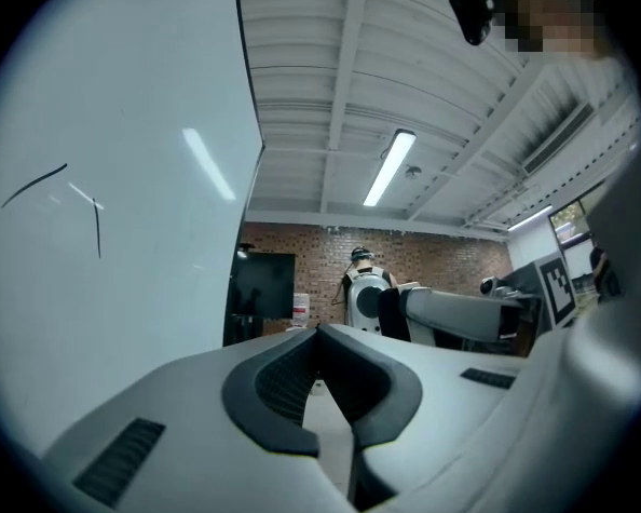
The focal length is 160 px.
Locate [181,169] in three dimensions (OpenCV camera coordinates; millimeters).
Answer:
(-200, -124, 173)

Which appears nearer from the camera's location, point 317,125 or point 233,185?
point 233,185

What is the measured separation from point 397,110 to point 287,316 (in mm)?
2251

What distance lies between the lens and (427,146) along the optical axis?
1450 millimetres

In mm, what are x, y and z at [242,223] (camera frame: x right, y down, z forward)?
(-217, -92, 419)

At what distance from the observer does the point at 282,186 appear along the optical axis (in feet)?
7.47

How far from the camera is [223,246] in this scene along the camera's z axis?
13.22 inches

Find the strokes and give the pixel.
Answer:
(44, 177)

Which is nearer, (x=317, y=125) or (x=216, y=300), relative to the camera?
(x=216, y=300)

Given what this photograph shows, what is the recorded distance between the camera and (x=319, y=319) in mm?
2198

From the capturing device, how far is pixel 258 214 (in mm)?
2582

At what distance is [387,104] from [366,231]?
5.973ft

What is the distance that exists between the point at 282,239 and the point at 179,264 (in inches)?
91.44

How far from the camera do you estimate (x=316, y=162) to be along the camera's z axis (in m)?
1.84

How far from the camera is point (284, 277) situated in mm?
1644

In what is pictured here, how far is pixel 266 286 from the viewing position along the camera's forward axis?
5.255 feet

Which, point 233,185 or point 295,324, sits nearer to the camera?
point 233,185

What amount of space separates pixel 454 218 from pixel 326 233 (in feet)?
9.21
